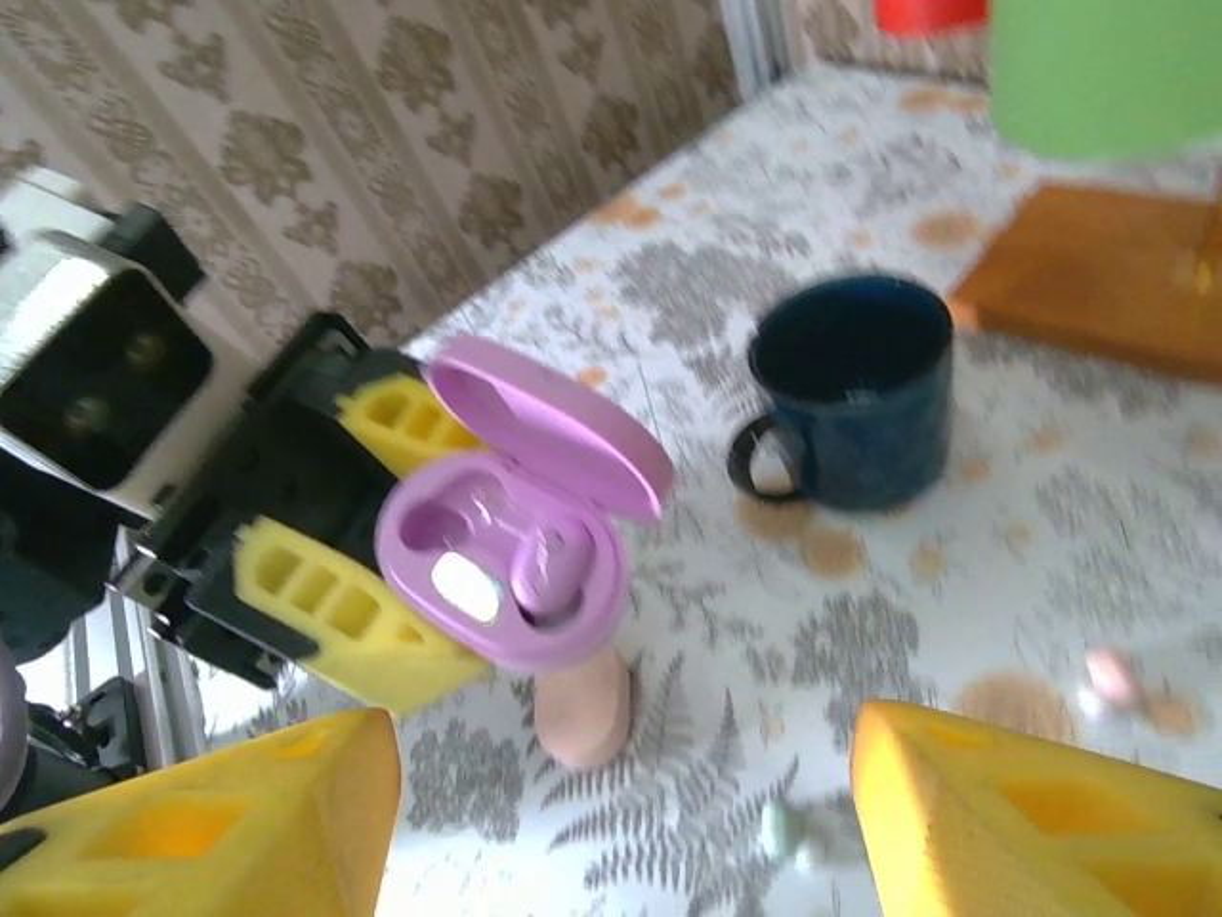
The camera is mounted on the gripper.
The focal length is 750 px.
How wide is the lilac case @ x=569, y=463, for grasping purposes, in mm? 53mm
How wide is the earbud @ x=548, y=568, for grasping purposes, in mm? 15mm
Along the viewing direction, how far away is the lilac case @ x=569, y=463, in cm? 16.4cm
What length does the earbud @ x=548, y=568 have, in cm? 2.1cm
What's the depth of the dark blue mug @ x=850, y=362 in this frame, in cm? 38.7cm
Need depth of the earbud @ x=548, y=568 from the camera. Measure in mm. 154mm
